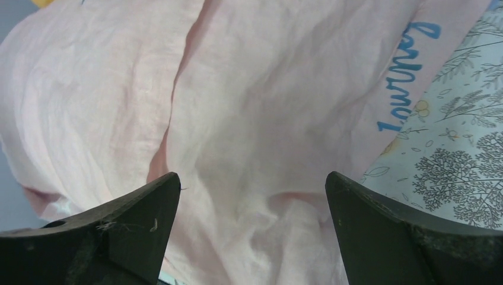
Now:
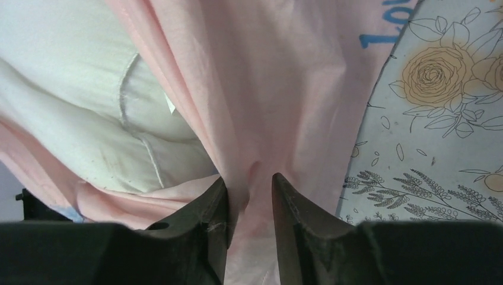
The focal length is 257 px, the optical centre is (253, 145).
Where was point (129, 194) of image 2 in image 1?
moved
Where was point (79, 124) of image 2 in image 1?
hidden
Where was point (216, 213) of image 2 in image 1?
on the gripper
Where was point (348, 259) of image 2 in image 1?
on the gripper
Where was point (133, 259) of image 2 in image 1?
on the gripper
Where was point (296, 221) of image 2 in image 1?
on the gripper
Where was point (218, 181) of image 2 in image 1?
on the gripper
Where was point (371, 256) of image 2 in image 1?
on the gripper
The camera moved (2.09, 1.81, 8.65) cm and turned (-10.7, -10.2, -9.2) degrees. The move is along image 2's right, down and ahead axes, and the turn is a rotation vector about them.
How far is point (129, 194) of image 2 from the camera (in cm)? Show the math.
Same point in image 1: it moved, so can't triangulate
Estimated depth ~ 16.7 cm
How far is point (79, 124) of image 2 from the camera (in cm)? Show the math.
Same point in image 1: hidden, so can't triangulate
Estimated depth ~ 16.6 cm
